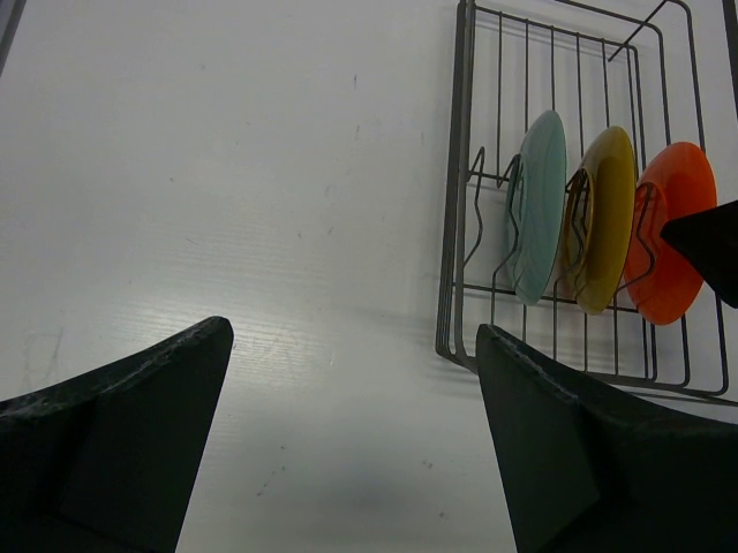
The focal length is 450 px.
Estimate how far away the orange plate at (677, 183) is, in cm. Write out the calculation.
Physical span ≈ 14.2 cm
Edge pixels: (657, 324), (685, 143)
Span in pixels = √((685 − 657)² + (324 − 143)²) = 183 px
Depth = focal length × physical span ÷ span in pixels = 450 × 14.2 ÷ 183 = 34.9 cm
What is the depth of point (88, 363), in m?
0.34
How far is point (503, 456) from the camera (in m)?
0.12
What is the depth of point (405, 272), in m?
0.40
